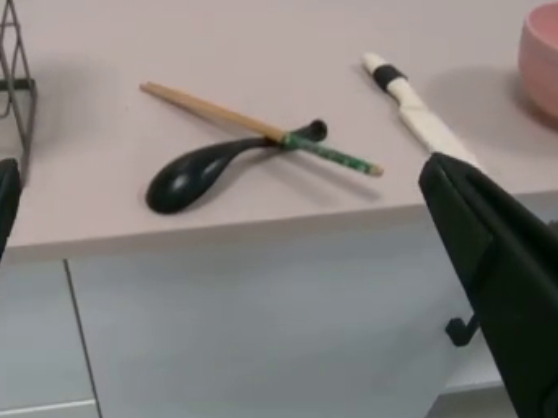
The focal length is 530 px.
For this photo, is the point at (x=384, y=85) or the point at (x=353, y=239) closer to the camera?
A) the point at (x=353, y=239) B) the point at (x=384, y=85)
A) the point at (x=353, y=239)
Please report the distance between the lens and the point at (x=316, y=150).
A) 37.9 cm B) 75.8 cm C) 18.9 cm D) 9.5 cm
A) 37.9 cm
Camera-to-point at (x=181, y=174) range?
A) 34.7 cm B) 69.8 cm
A) 34.7 cm
